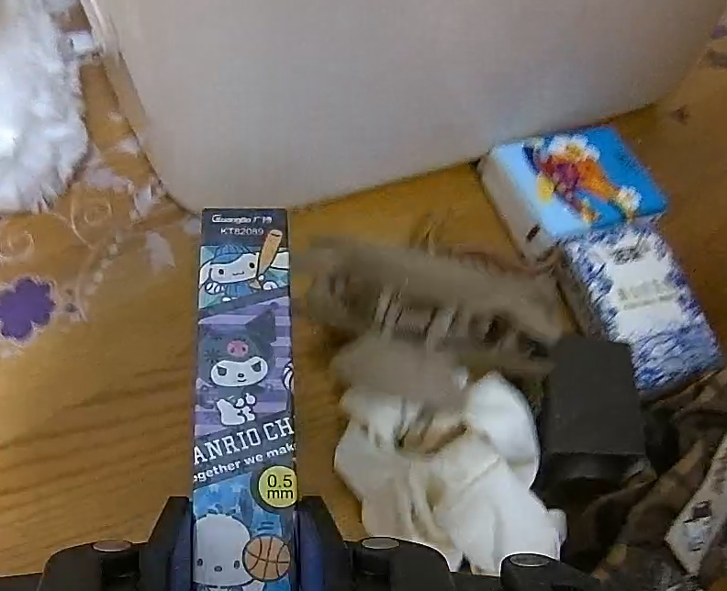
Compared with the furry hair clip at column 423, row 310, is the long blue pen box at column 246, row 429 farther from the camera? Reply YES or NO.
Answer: NO
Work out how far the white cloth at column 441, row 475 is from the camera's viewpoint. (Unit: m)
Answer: Roughly 0.199 m
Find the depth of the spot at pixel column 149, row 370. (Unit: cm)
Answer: Roughly 23.8 cm
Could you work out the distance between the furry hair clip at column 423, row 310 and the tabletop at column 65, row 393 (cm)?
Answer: Roughly 12.9 cm
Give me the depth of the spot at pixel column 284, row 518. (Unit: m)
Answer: Roughly 0.130 m
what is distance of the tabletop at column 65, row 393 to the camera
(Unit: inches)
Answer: Roughly 9.0 in
